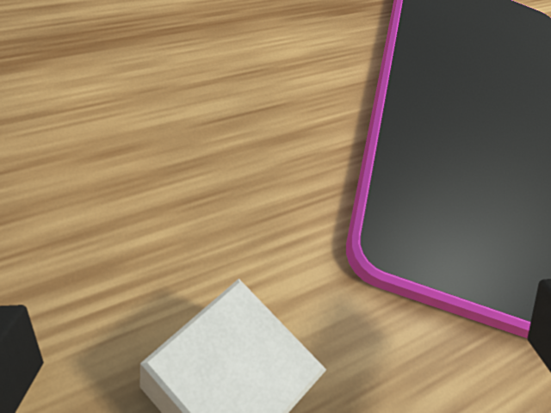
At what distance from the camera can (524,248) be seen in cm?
15.8

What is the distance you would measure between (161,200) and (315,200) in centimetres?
4.8

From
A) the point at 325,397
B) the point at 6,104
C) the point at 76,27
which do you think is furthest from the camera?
the point at 76,27

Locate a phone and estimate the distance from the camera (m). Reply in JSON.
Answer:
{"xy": [459, 161], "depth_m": 0.170}

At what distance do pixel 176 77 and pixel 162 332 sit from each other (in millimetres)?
87

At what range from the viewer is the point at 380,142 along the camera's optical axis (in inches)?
6.54

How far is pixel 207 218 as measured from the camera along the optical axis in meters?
0.15

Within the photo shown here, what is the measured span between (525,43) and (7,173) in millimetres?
205

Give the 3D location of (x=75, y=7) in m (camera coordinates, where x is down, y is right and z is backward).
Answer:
(-0.070, -0.070, -0.175)

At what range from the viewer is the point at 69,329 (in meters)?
0.12

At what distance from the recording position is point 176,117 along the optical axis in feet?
0.53

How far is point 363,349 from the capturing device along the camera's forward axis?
13.8 cm

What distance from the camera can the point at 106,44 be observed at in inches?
6.70

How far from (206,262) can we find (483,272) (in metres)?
0.08

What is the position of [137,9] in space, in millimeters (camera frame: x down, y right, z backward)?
(-71, -50, -182)

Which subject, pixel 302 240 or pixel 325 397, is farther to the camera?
pixel 302 240

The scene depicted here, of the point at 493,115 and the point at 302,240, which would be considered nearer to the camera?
the point at 302,240

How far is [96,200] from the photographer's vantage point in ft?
0.46

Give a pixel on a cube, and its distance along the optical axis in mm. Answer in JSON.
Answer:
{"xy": [230, 361], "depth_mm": 101}
